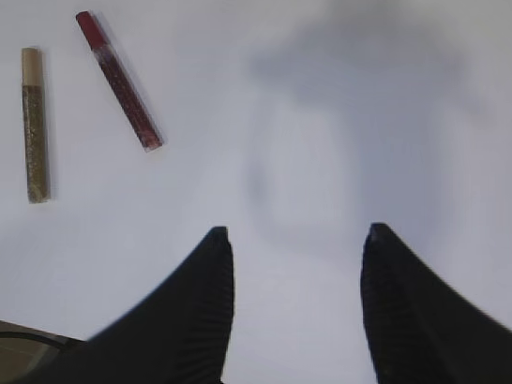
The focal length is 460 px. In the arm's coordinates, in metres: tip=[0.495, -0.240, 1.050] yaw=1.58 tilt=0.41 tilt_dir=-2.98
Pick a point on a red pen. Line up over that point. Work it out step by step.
Red pen: at (120, 80)
Going straight down, the gripper lands at: (309, 165)
Offset right in the image: about -0.156 m
Offset up in the image: about 0.071 m
Image right, in the arm's axes = (cos(yaw), sin(yaw)) = (cos(1.58), sin(1.58)) = (-0.009, 1.000)
Image up, in the arm's axes = (-sin(yaw), cos(yaw)) = (-1.000, -0.009)
Move = offset right * image right + offset up * image up = -0.156 * (-0.009, 1.000) + 0.071 * (-1.000, -0.009) = (-0.070, -0.157) m
Target = tip + move = (0.495, -0.240) + (-0.070, -0.157) = (0.425, -0.397) m
Distance to move = sqrt((-0.070)^2 + (-0.157)^2) = 0.172 m
Lined up before moving (within 0.02 m)? 0.172 >= 0.02, so no
